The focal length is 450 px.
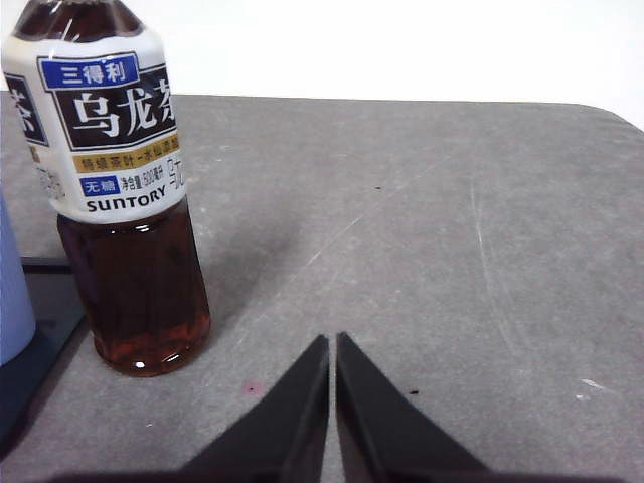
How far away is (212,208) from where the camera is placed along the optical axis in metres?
0.401

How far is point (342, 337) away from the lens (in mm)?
116

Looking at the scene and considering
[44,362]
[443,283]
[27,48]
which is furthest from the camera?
[443,283]

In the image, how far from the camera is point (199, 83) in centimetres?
66.2

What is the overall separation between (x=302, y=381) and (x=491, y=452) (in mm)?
169

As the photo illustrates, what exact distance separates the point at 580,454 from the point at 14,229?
0.415 m

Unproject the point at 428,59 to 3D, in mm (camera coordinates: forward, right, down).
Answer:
(650, 140, -258)

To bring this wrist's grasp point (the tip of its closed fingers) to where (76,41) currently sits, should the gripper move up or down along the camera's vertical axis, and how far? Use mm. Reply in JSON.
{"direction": "up", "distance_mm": 101}

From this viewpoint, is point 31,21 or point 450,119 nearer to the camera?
point 31,21

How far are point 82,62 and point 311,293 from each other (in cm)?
19.5

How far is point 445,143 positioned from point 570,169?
0.456 feet

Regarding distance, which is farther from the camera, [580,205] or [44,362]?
[580,205]

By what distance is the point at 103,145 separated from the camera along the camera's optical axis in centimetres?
18.0

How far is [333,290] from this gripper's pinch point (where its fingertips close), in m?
0.194

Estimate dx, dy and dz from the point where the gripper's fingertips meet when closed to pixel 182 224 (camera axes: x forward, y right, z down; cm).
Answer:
(9.9, -7.3, -3.7)

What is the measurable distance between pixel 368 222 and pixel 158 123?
22.8cm

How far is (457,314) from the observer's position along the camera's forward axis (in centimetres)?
30.0

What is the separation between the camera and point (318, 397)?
94 mm

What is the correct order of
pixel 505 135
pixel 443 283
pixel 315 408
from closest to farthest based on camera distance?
pixel 315 408
pixel 443 283
pixel 505 135

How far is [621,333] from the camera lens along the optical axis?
29.0cm

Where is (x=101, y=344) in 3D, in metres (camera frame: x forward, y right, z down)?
(0.245, -0.123, 0.056)

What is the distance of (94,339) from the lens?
0.824ft

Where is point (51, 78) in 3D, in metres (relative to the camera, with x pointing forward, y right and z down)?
(0.164, -0.100, -0.058)

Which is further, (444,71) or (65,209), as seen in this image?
(444,71)

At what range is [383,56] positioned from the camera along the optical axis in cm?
64.7

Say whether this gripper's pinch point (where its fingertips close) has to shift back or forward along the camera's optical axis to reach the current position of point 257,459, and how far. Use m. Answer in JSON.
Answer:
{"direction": "back", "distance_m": 0.055}

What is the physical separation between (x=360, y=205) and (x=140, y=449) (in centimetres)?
26.7
